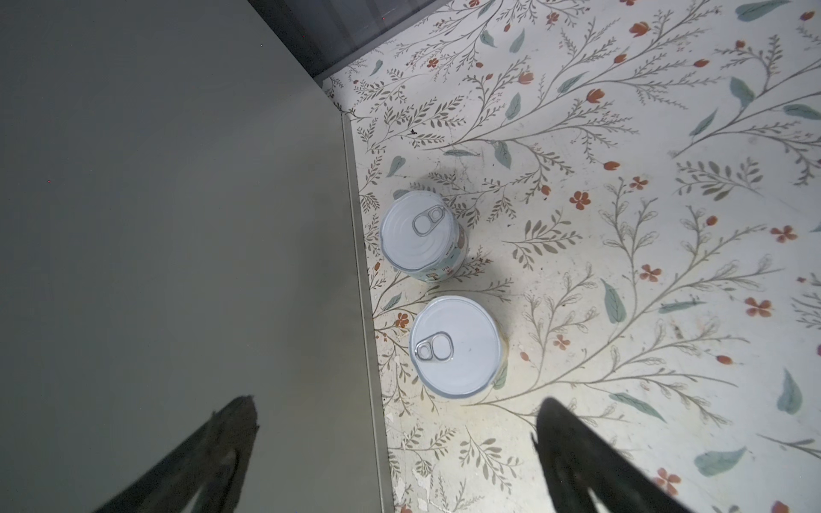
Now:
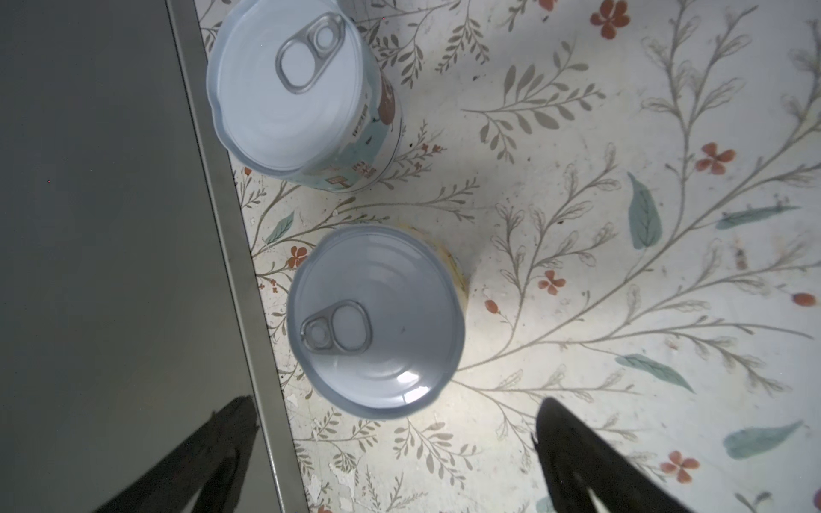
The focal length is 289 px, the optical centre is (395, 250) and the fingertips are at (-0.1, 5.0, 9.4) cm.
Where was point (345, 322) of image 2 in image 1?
[439, 344]
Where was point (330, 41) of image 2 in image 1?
[437, 216]
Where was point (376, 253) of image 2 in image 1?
[457, 309]
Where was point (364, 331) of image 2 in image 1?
[449, 349]
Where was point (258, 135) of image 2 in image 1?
[400, 253]
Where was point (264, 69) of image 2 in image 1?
[406, 225]
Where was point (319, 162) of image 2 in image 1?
[430, 266]
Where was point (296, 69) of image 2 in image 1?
[421, 226]
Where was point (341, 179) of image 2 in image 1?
[434, 275]
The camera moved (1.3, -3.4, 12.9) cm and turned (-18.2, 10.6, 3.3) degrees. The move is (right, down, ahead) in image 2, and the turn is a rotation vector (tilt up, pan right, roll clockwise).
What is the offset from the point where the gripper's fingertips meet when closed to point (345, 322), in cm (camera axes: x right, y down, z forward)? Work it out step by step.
Match in image 1: (439, 344)
Lens distortion: small
Corrected for the turn = (439, 344) rotated by (18.2, -10.6, -3.3) degrees = (386, 247)
Parallax in y = 247 - 322 = -75 px
Pixels from centre = 247 - 250 = -3 px
Depth = (focal length × move down - pixels from centre × move ahead) / parallax = (289 × (-3.4) - (-3) × 12.9) / (-75) = (-982.6 - (-38.7)) / (-75) = -943.9 / (-75) = 12.6 cm
Right of the camera = (x - centre x) × depth / focal length = (345 - 395) × 12.6 / 289 = -2.2 cm
Down from the camera = (y - centre y) × depth / focal length = (322 - 250) × 12.6 / 289 = 3.1 cm
Offset = (right, down, depth) - fingertips = (-2.2, 3.1, 12.6) - (-0.1, 5.0, 9.4) = (-2.1, -1.9, 3.2) cm
Between the fingers? no
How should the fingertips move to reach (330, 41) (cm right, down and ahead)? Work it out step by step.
Match in image 1: (437, 216)
Lens distortion: small, but non-square pixels can throw off triangulation
Estimated depth ≈ 11.5 cm
Right of the camera ≈ -2.6 cm
Down from the camera ≈ -7.8 cm
Offset = (right, down, depth) - fingertips = (-2.6, -7.8, 11.5) - (-0.1, 5.0, 9.4) = (-2.5, -12.8, 2.1) cm
Between the fingers? no
